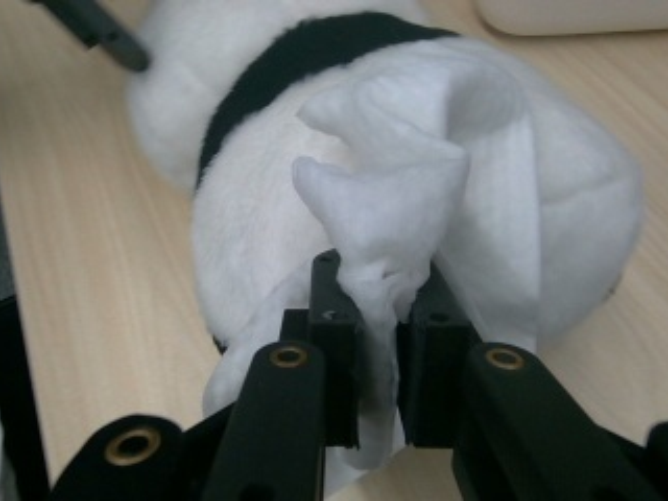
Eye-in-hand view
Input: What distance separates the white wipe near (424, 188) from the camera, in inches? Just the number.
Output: 3.2
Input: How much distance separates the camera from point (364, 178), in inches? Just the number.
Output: 3.4
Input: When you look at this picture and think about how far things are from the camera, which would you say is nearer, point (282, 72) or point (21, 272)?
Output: point (282, 72)
